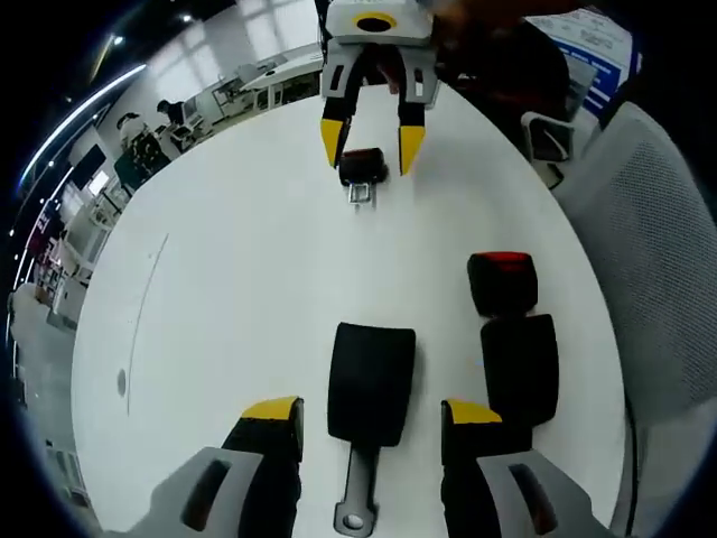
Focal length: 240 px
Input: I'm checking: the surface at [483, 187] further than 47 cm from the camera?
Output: nope
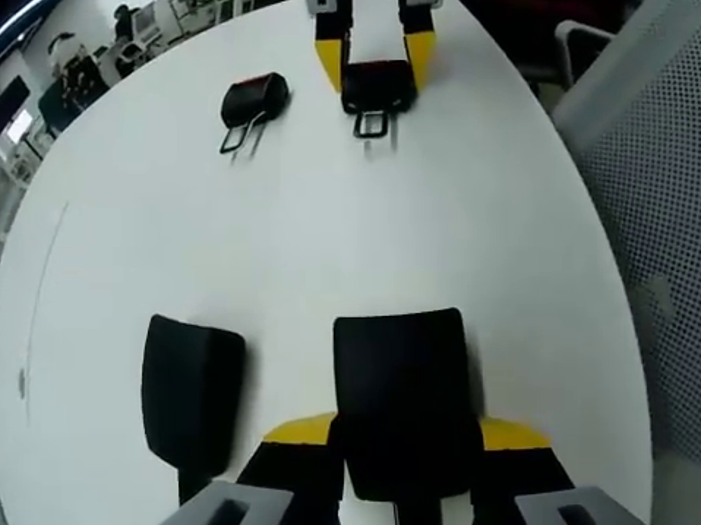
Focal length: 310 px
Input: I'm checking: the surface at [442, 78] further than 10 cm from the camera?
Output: yep
